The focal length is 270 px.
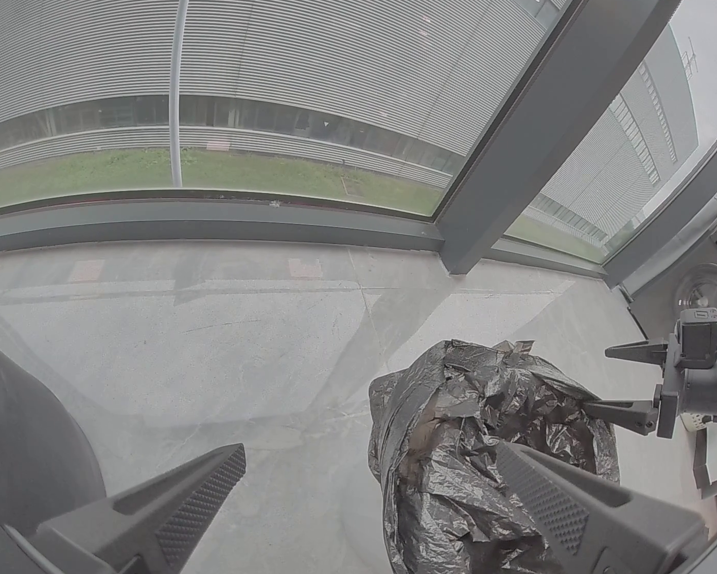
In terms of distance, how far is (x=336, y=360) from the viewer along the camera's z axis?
415mm

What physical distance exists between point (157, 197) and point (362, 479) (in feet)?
1.976

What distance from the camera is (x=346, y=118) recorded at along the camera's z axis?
456 millimetres

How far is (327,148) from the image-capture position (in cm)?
49.5

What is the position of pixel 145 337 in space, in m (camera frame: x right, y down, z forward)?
(-0.310, 0.066, 0.320)

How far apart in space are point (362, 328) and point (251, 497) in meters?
0.318

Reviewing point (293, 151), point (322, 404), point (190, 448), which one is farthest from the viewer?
point (293, 151)

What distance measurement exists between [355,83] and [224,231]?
35.6 centimetres

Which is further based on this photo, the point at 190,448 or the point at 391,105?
the point at 391,105

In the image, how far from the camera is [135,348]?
11.97 inches

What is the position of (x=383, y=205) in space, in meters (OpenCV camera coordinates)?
(0.059, -0.202, 0.643)

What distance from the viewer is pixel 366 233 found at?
59.7 cm

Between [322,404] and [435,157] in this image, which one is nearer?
[322,404]

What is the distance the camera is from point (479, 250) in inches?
24.02

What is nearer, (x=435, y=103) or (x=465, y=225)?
(x=435, y=103)

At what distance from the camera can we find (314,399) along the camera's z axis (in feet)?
1.186

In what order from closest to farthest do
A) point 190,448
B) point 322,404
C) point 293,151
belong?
1. point 190,448
2. point 322,404
3. point 293,151

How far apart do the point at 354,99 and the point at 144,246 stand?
0.459m

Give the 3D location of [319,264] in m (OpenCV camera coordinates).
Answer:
(-0.079, -0.046, 0.534)

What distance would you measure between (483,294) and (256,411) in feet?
2.027

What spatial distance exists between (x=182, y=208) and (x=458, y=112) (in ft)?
1.872

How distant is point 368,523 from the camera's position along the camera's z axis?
26.3 centimetres

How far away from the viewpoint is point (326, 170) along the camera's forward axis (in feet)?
1.754
